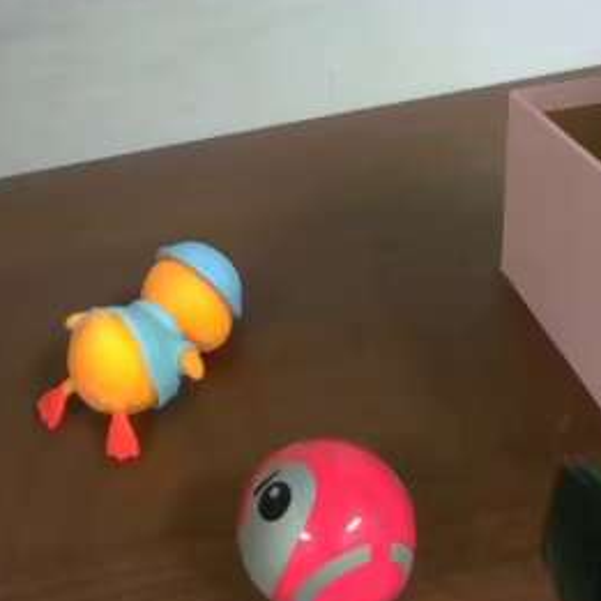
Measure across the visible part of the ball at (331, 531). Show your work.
Actual size ≈ 5.6 cm
Edges: (238, 531), (415, 531)
Size in the image = 415 − 238 = 177 px
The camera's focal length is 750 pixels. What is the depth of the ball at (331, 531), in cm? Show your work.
Distance from the camera = focal length × actual size ÷ size in the image = 750 × 5.6 ÷ 177 = 23.7 cm
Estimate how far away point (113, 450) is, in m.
0.332
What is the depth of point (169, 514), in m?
0.304
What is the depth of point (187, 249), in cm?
39.0
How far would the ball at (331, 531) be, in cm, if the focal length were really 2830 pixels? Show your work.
Distance from the camera = focal length × actual size ÷ size in the image = 2830 × 5.6 ÷ 177 = 89.5 cm
